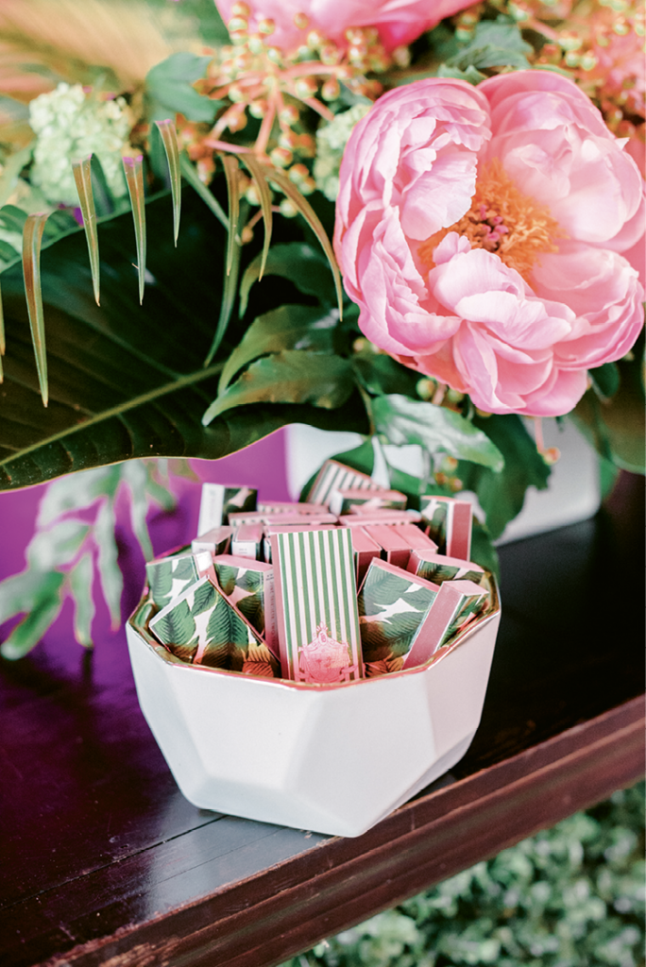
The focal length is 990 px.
Between the white ceramic planter at column 312, row 734 and the flower center stamen, which is at greater depth? The flower center stamen.
Determine the physical width of the flower center stamen. 1.7 in.
Actual length of the pile of matchbooks, please. 4.9 in.
How wide should I open the fingers to get around the white hydrangea blossom at column 76, row 139? 1.9 in.
Calculate the distance from the flower center stamen at column 501, row 224 to the white hydrangea blossom at column 76, row 139. 7.4 in.
From the white ceramic planter at column 312, row 734, how far is the pile of matchbooks at column 320, row 582? 2.2 in.
